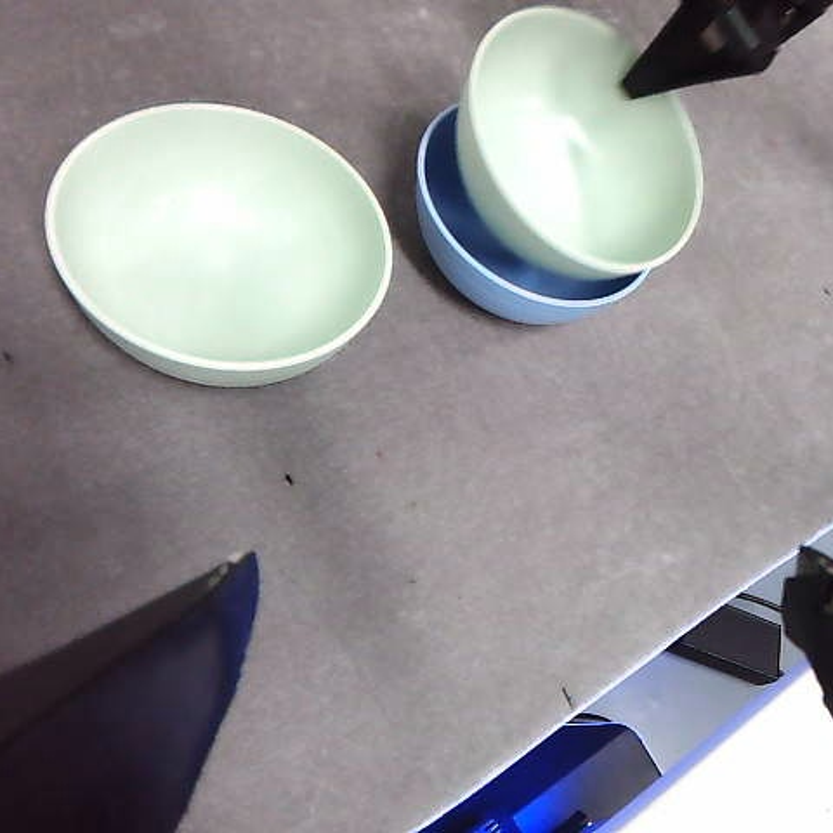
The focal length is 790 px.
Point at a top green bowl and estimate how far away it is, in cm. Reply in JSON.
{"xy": [580, 174], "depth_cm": 46.4}
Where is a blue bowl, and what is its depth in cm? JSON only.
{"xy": [523, 294], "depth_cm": 38.3}
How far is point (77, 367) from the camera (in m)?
0.342
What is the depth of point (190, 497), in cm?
33.5
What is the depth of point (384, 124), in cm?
47.3
